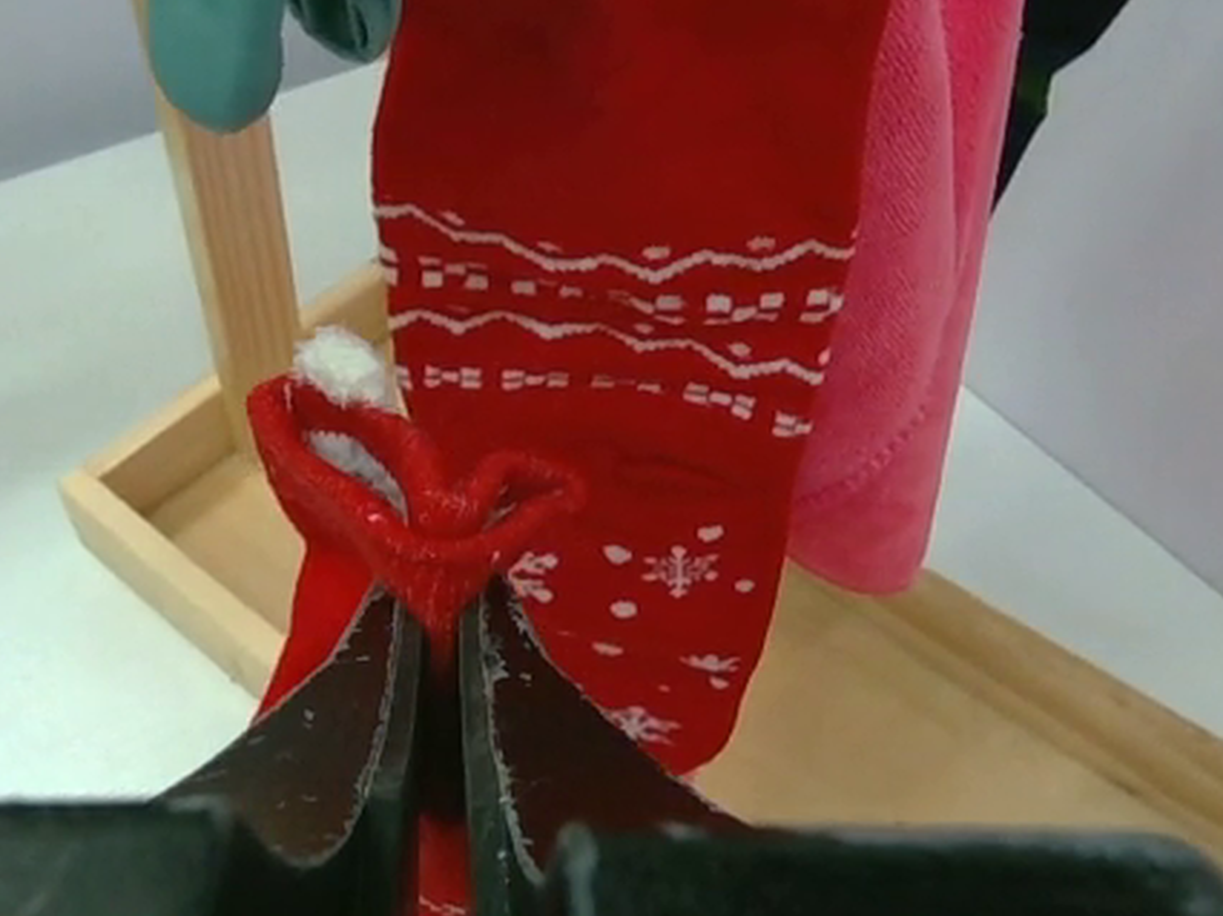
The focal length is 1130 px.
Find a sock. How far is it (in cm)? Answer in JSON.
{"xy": [621, 127], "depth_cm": 17.1}
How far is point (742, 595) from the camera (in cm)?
25.2
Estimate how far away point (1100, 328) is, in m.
0.573
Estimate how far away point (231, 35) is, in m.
0.104
